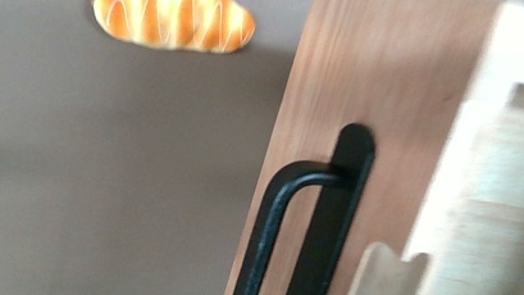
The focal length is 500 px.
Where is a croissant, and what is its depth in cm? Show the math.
Position in the image: (174, 14)
Edges: (92, 4), (252, 15)
Span in the image = √((252 - 92)² + (15 - 4)²) = 160 px
Actual span ≈ 13.2 cm
Distance = focal length × actual span / span in the image = 500 × 13.2 / 160 = 41.2 cm
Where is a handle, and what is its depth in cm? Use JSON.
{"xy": [306, 276], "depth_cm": 22.2}
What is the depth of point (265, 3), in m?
0.449
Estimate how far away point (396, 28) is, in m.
0.197
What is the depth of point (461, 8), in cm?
16.6
